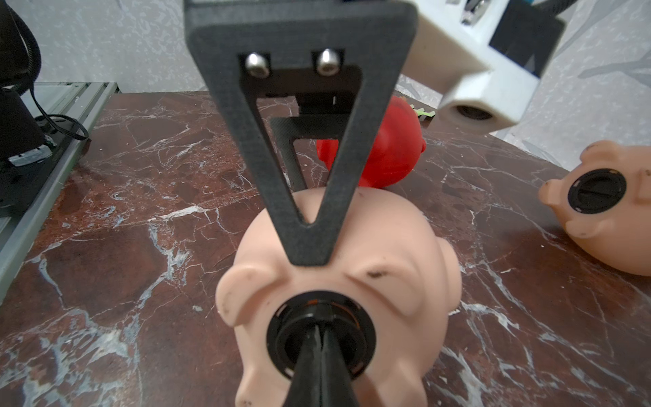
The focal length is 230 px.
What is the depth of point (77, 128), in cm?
32.2
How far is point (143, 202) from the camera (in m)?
0.24
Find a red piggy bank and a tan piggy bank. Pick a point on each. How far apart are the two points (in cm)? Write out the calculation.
Red piggy bank: at (398, 146), depth ≈ 23.6 cm
Tan piggy bank: at (392, 269), depth ≈ 7.6 cm
Gap across the image ≈ 9.7 cm
Depth gap = 23.6 − 7.6 = 16.0 cm
Straight-line distance = √(gap across the image² + depth gap²) = √(9.7² + 16.0²) = 18.7 cm
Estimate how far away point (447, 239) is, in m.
0.24
